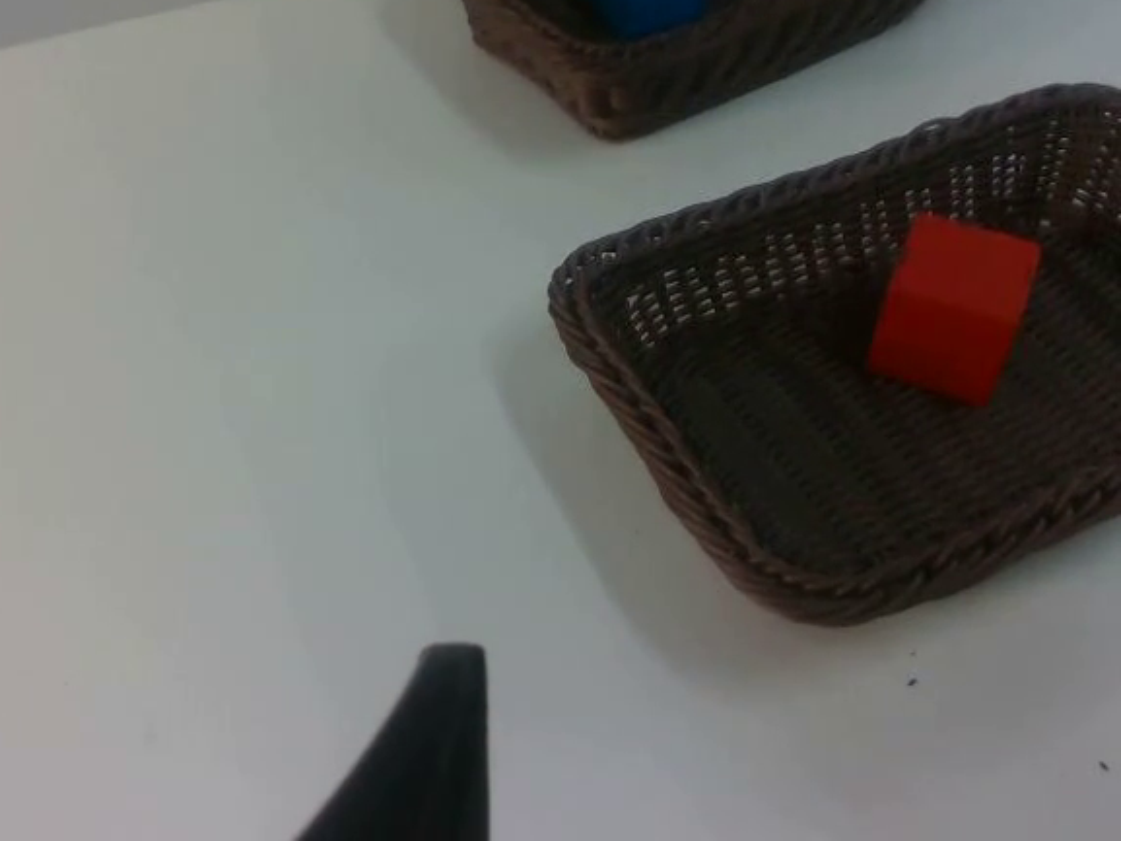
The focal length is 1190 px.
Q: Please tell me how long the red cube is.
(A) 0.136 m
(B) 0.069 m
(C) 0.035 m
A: B
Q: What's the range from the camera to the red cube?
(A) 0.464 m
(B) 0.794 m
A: A
